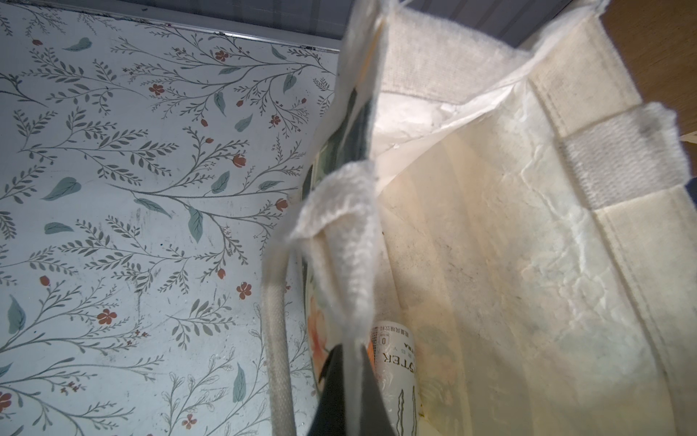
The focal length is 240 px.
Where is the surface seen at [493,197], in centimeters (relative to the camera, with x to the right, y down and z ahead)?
(8.4, -1.1, 14.2)

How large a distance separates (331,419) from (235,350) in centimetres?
25.4

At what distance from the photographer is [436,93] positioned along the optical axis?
102 mm

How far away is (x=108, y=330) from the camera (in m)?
0.24

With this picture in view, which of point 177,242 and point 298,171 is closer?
point 177,242

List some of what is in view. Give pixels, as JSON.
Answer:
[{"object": "printed can", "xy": [399, 380]}]

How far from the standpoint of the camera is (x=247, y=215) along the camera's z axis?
30.0cm

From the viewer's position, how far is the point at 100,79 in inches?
11.31

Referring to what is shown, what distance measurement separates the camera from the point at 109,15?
0.31 m

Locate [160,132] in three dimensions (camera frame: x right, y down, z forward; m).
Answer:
(-0.227, -0.096, 0.293)

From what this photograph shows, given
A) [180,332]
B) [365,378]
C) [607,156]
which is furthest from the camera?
[180,332]

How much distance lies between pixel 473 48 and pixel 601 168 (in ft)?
0.26

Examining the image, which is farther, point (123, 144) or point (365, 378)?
point (123, 144)

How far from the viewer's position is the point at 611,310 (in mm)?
121

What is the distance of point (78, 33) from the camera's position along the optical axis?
0.955 feet

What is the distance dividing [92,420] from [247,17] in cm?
49.2

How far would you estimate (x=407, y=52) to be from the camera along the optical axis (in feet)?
0.28

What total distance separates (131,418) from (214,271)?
142mm
